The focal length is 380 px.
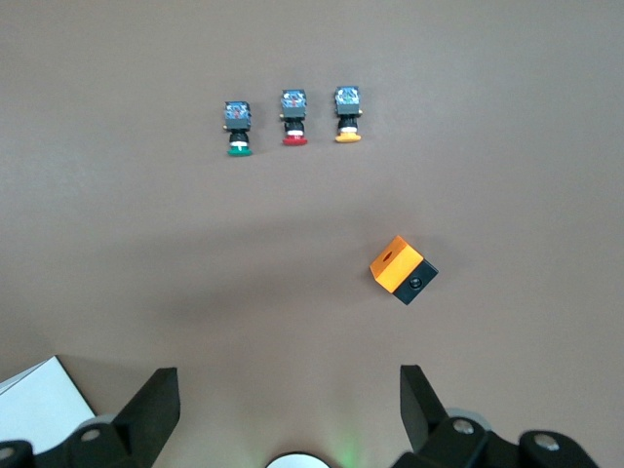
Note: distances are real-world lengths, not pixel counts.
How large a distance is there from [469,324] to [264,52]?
0.559 metres

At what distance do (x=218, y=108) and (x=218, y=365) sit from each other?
0.442 metres

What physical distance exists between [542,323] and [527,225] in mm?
178

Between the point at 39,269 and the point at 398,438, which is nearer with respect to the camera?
the point at 39,269

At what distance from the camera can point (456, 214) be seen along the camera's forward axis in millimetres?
614

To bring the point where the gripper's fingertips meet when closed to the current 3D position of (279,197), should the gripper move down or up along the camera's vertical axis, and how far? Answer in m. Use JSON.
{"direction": "up", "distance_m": 0.122}

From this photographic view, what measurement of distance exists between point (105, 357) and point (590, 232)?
86.6 centimetres

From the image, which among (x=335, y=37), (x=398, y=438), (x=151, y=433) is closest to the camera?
(x=151, y=433)

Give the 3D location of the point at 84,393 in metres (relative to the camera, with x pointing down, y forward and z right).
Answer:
(0.294, 0.695, -0.428)

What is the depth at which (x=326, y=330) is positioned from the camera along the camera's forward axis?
66.1 centimetres

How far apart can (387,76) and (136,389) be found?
69.7 centimetres

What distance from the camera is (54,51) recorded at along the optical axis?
0.574 metres

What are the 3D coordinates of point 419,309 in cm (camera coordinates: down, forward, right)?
(12.8, 64.9, 18.1)

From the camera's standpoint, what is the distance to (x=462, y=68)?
567 millimetres

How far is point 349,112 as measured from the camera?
1.828ft

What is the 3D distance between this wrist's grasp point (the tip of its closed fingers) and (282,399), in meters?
0.582

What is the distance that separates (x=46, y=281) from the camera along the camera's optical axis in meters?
0.651

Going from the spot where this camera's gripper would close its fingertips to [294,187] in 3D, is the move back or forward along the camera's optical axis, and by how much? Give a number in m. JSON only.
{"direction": "forward", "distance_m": 0.447}

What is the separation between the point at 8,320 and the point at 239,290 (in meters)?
0.422

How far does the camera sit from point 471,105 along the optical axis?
578mm

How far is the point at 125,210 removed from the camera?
2.044ft

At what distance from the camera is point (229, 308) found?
65.6 cm

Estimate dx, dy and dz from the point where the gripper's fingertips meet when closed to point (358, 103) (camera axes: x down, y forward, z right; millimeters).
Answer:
(-254, 391, 75)

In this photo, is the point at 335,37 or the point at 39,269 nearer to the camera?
the point at 335,37

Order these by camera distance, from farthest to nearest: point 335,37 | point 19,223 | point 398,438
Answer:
point 398,438
point 19,223
point 335,37

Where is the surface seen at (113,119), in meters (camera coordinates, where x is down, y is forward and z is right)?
(-0.184, 0.593, -0.318)

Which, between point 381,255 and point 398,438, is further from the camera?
point 398,438
